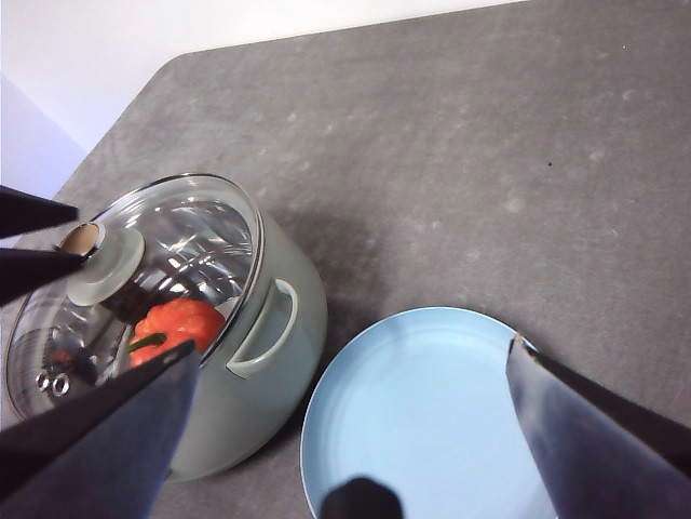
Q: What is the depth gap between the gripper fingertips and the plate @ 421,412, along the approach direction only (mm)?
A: 198 millimeters.
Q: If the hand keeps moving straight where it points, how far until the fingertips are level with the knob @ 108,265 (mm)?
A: 208 millimeters.
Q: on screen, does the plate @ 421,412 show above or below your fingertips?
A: Below.
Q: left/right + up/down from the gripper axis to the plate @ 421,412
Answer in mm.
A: 54 millimeters right; 180 millimeters down.
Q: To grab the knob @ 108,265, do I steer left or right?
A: Left.
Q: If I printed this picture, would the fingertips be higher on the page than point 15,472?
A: Yes.
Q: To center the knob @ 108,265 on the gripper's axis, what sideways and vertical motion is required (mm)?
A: 174 millimeters left; 58 millimeters down.
